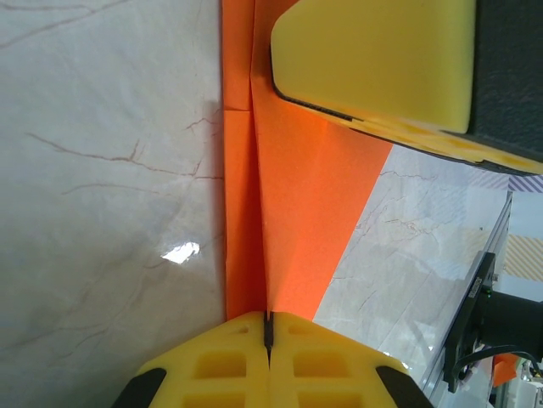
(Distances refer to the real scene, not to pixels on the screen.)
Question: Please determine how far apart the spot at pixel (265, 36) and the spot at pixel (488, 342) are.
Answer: 0.421 metres

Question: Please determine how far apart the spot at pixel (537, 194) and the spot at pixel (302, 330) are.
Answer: 0.680 metres

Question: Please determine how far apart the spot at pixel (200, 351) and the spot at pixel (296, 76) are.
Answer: 0.060 metres

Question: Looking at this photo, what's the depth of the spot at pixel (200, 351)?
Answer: 0.069 metres

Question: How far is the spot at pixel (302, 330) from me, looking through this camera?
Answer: 0.079 metres

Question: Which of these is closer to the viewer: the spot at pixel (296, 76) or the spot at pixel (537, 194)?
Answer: The spot at pixel (296, 76)

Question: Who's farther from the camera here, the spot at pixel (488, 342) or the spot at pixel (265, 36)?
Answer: The spot at pixel (488, 342)

